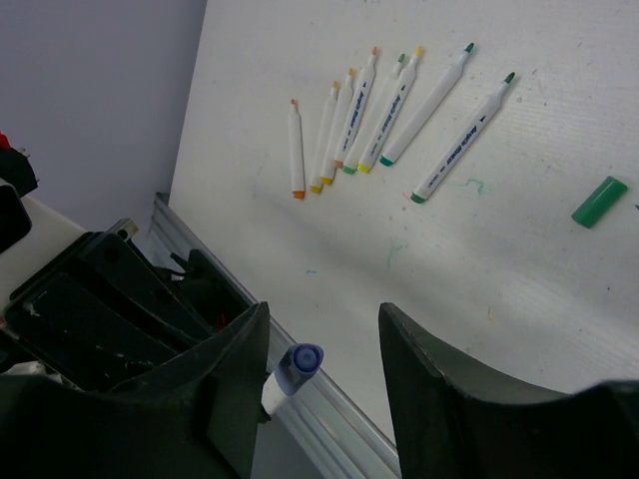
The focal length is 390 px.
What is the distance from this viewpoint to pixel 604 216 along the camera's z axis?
22.8 centimetres

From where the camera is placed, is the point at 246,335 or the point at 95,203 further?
the point at 95,203

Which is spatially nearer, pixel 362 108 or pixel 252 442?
pixel 252 442

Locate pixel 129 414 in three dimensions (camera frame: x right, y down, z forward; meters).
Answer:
(-0.022, 0.019, 0.043)

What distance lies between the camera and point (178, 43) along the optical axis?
25.12 inches

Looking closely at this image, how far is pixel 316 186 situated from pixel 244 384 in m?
0.318

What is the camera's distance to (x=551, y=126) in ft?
0.817

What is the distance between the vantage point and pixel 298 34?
44.1 cm

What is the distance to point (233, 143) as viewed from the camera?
21.38 inches

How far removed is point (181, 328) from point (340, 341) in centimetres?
20.9

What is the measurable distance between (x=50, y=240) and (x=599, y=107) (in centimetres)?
31.2

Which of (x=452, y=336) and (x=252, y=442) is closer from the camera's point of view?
(x=252, y=442)

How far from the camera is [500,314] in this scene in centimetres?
27.2

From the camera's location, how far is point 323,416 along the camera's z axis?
399 millimetres

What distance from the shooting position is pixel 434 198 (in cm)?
31.2

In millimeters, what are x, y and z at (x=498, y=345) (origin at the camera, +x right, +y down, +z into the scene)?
(120, 70, 273)

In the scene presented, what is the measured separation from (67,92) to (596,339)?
2.327 feet
